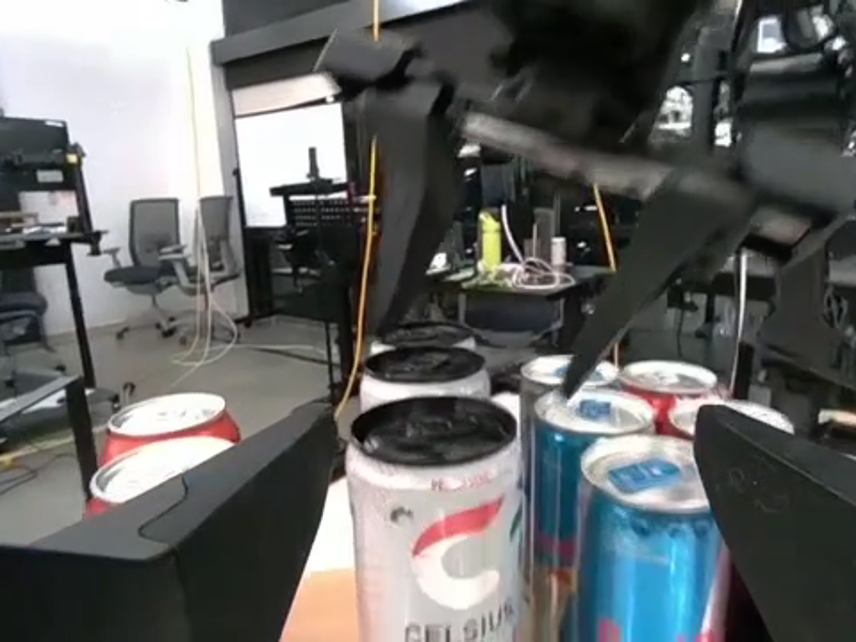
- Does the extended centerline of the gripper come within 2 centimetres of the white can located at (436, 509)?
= No
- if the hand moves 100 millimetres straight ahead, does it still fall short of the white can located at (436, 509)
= No
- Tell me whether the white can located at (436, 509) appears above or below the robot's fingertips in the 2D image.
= Below
